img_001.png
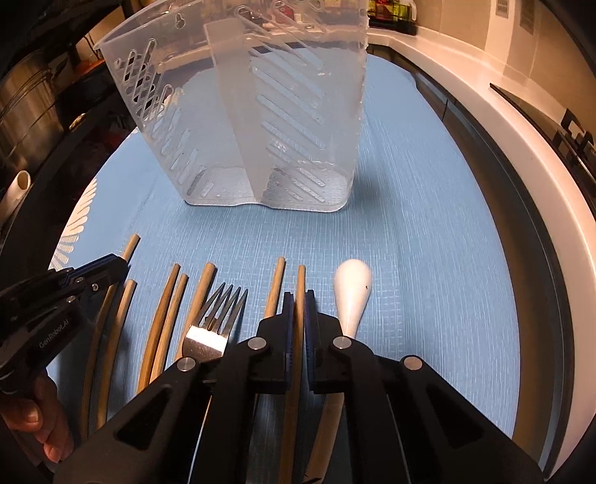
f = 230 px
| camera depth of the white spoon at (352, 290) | 12cm |
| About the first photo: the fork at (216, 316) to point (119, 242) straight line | 13cm |
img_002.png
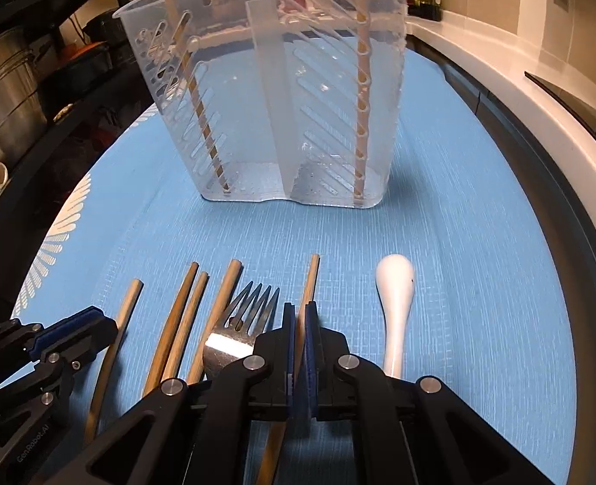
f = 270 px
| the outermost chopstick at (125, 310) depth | 14cm |
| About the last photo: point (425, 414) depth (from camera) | 5cm |
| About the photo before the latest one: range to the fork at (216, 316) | 12cm |
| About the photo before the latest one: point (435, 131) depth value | 21cm |
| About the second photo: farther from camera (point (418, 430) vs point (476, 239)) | point (476, 239) |
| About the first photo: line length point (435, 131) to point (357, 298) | 23cm |
